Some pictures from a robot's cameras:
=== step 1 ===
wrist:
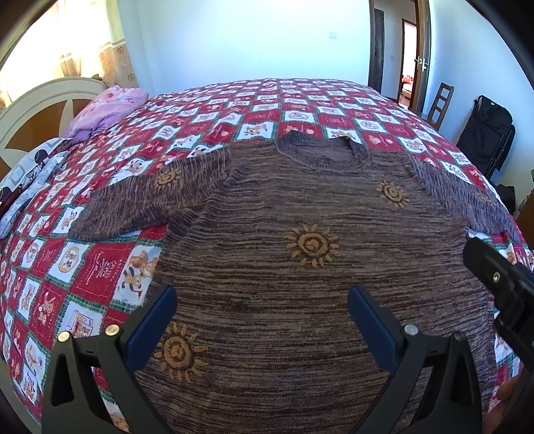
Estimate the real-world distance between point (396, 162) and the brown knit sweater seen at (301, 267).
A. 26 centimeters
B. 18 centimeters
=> A. 26 centimeters
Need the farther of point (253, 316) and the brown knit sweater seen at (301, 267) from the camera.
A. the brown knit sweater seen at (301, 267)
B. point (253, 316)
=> A. the brown knit sweater seen at (301, 267)
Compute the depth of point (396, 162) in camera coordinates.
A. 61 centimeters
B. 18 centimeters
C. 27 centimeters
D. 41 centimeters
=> C. 27 centimeters
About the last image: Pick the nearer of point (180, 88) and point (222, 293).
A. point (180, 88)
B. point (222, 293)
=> B. point (222, 293)
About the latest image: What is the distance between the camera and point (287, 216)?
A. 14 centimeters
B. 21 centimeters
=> B. 21 centimeters
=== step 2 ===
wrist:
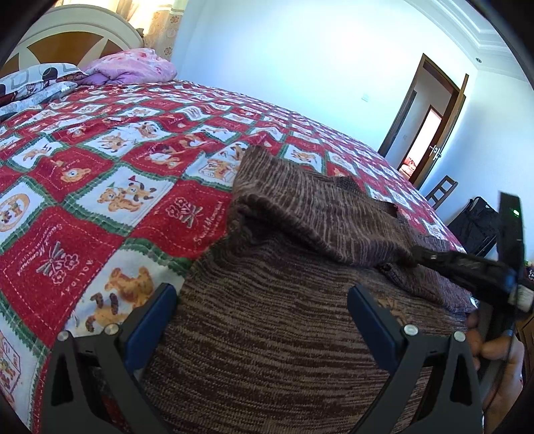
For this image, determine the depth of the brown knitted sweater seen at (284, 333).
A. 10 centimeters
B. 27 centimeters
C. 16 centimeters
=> A. 10 centimeters
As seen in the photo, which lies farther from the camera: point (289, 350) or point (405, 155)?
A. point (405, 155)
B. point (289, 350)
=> A. point (405, 155)
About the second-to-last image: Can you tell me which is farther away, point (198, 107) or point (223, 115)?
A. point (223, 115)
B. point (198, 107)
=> B. point (198, 107)
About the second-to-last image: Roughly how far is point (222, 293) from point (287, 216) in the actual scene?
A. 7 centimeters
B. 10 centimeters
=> B. 10 centimeters
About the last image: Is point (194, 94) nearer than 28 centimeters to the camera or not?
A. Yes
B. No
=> B. No
